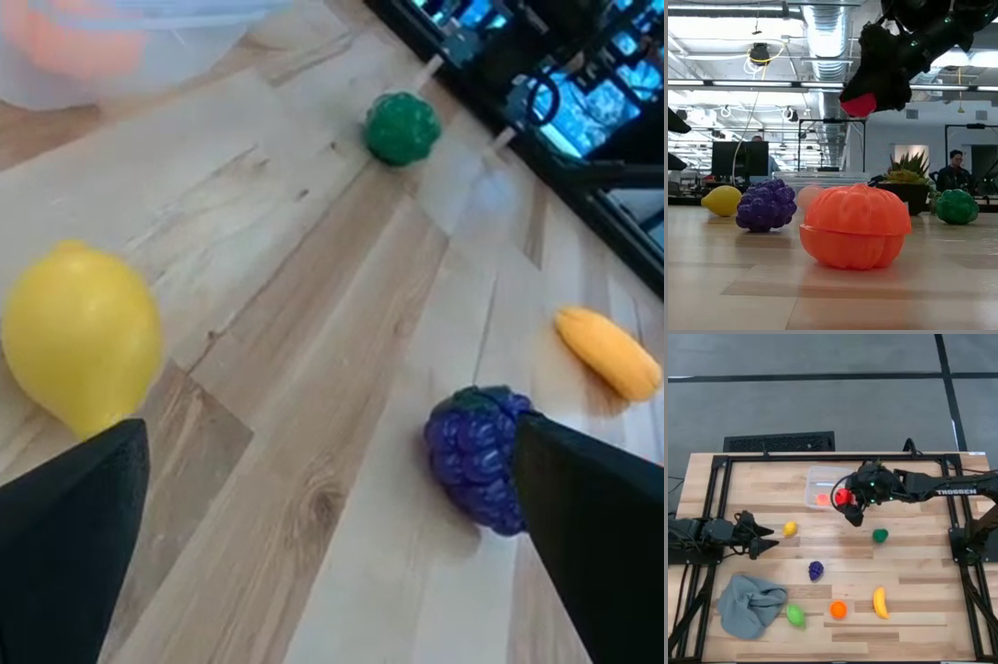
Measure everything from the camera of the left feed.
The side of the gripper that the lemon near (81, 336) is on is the left.
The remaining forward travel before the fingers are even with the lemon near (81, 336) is 4.6 cm.
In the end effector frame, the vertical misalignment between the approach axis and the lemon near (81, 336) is 0.4 cm up.
